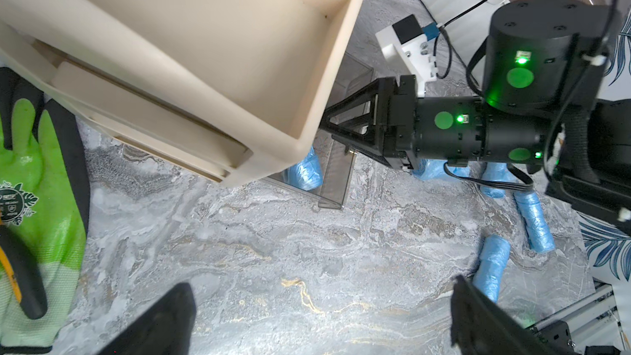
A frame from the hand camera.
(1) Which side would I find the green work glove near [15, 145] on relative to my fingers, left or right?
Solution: left
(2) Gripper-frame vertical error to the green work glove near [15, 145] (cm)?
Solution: down by 3.6
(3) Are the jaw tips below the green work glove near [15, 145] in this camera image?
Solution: yes
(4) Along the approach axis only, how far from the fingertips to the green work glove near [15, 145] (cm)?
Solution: 17.0
